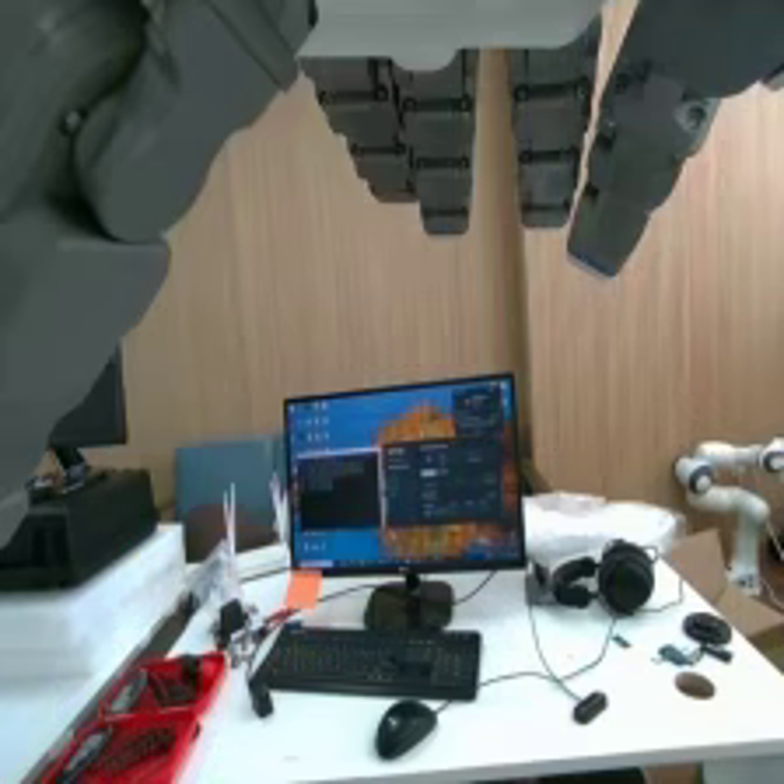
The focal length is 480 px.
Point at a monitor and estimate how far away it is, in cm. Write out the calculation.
Position in the image: (418, 481)
Edge pixels: (292, 494), (519, 481)
Apparent size = sqrt((519 - 292)^2 + (494 - 481)^2) = 227 px
True size: about 52.9 cm
Depth = focal length * true size / apparent size = 480 * 52.9 / 227 = 111.9 cm
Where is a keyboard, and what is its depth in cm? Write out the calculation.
Position in the image: (421, 666)
Edge pixels: (267, 660), (477, 666)
Apparent size = sqrt((477 - 267)^2 + (666 - 660)^2) = 210 px
True size: about 43.0 cm
Depth = focal length * true size / apparent size = 480 * 43.0 / 210 = 98.3 cm
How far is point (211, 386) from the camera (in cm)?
284.5
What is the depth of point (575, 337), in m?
2.539
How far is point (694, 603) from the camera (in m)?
1.008
